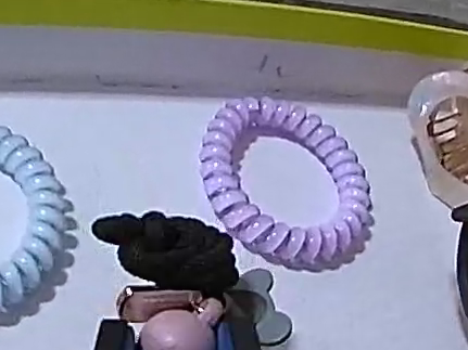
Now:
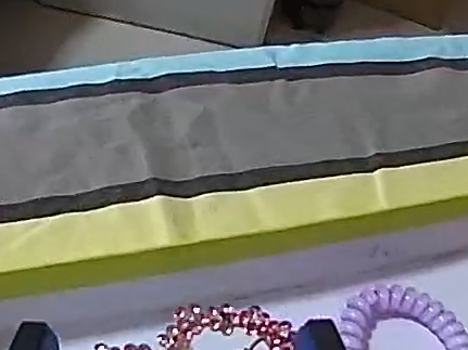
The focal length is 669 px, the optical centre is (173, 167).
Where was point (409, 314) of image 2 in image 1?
[295, 135]
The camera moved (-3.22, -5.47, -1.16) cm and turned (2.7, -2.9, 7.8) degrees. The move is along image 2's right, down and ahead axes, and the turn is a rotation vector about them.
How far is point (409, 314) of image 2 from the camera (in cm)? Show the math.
Same point in image 1: (295, 135)
Lens distortion: too large to triangulate
Estimated depth ≈ 20.7 cm
